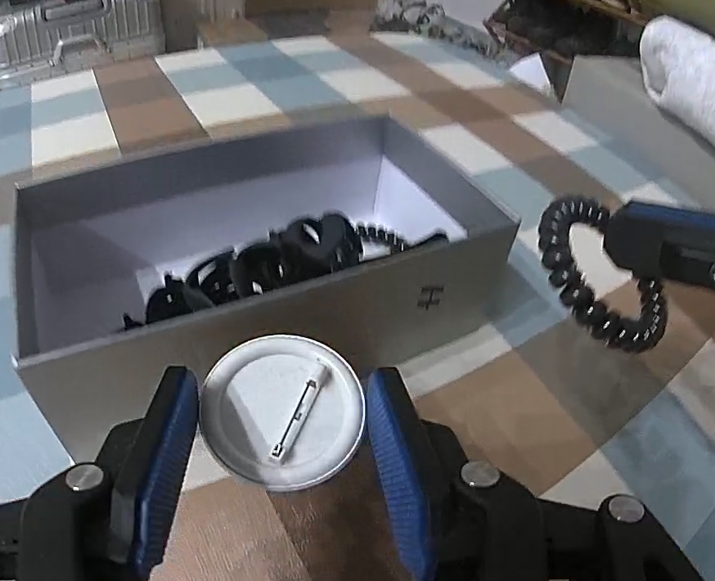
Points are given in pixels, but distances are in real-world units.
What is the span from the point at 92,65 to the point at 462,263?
1294 millimetres

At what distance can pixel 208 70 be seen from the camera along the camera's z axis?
420 mm

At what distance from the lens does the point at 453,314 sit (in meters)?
0.208

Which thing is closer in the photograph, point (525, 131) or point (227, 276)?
point (227, 276)

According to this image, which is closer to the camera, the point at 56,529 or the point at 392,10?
the point at 56,529

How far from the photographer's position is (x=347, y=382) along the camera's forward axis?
0.129 meters

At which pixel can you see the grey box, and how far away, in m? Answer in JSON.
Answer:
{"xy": [85, 354], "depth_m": 0.121}

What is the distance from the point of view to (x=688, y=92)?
326 millimetres

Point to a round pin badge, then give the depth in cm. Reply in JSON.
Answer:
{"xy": [283, 413], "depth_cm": 12.3}

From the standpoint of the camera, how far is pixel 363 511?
164mm

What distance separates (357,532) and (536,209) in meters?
0.236

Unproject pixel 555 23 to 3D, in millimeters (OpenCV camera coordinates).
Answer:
(674, -839, 1381)

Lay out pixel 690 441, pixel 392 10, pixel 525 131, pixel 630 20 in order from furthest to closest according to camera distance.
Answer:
pixel 392 10 → pixel 630 20 → pixel 525 131 → pixel 690 441

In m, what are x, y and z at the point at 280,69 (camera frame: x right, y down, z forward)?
(-0.068, -0.207, 0.436)

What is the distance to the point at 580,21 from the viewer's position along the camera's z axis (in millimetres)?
1347

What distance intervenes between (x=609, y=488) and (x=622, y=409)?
4.3 cm

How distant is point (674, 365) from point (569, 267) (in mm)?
167

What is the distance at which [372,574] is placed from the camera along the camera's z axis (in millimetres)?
149

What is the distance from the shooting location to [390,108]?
397 millimetres
